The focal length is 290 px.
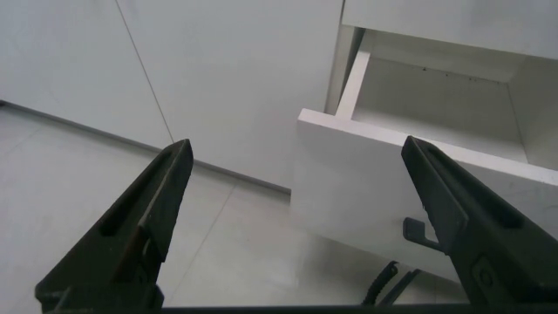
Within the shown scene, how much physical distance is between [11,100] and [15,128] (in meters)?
0.110

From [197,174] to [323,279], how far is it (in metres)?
0.392

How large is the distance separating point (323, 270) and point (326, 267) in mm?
10

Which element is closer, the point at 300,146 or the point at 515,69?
the point at 300,146

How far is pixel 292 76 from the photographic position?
40.1cm

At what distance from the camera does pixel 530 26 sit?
276 mm

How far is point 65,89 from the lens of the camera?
2.059 feet

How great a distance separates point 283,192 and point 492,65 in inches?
18.91

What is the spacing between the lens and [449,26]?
11.73 inches

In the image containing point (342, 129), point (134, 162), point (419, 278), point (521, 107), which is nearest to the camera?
point (342, 129)

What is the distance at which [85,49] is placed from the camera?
20.07 inches

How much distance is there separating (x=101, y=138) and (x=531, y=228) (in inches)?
36.94

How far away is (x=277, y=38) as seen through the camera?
366 mm

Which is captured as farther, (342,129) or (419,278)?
(419,278)

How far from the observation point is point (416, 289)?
1.781 ft

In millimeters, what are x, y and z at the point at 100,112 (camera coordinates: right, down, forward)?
(-408, -108, 649)

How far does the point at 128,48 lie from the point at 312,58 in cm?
31.6

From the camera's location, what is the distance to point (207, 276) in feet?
1.849

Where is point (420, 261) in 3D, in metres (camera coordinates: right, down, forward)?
(0.166, 0.117, 0.323)

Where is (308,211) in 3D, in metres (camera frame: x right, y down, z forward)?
(0.035, 0.058, 0.317)

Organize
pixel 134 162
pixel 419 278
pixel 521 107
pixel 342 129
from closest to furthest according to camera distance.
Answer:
pixel 342 129, pixel 521 107, pixel 419 278, pixel 134 162

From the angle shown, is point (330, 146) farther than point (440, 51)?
No

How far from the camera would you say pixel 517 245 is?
0.070 meters
